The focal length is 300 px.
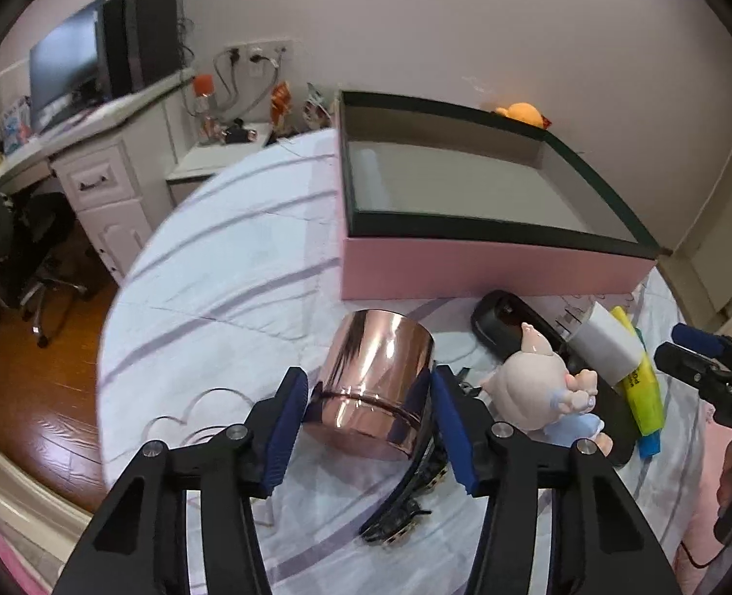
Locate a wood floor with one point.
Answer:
(39, 379)

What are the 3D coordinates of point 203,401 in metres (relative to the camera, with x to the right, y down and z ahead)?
(-0.076, 0.049, 0.119)

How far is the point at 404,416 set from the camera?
0.099m

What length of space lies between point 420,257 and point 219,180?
203mm

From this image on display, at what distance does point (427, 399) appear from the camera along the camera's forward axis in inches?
4.54

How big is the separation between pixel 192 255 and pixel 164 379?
88 millimetres

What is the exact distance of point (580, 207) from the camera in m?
0.266

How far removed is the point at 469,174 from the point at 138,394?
12.99 inches

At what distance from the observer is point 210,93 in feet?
2.301

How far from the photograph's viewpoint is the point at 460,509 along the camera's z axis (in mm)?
103

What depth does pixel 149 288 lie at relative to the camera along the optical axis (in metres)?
0.154

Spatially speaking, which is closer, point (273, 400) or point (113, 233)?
point (273, 400)

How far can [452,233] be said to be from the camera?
13.5 centimetres

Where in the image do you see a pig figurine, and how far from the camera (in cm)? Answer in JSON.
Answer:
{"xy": [538, 390], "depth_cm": 10.7}

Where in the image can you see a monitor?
(68,80)

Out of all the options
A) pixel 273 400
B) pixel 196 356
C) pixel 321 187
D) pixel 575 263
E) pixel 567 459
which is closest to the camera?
pixel 567 459

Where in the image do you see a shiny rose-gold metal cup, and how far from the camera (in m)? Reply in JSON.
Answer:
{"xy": [375, 387], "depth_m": 0.100}

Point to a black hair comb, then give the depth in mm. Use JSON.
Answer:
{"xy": [407, 497], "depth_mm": 99}

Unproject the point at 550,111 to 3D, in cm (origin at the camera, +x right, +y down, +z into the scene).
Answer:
(81.3, -81.9, 93.6)

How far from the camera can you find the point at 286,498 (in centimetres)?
10.0

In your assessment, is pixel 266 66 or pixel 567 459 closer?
pixel 567 459

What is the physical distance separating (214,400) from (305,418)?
0.051 m
